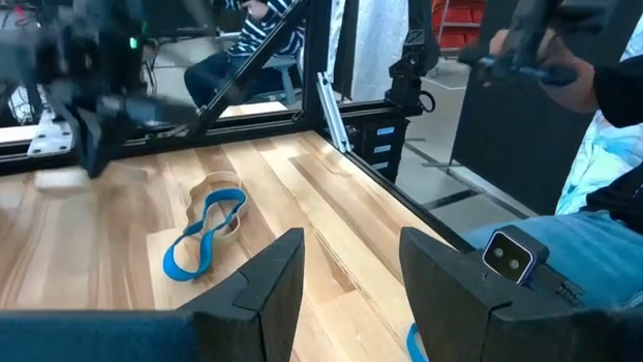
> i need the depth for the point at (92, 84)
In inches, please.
It's roughly 11.3 inches from the lens.
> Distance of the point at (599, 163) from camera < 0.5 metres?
No.
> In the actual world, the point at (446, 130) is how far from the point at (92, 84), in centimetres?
It's about 294.1 centimetres.
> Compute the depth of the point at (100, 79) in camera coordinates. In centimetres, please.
About 28.7 centimetres from the camera.
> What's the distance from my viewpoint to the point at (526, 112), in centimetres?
The camera is 183.2 centimetres from the point at (526, 112).
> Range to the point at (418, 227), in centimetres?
Around 41.7 centimetres.
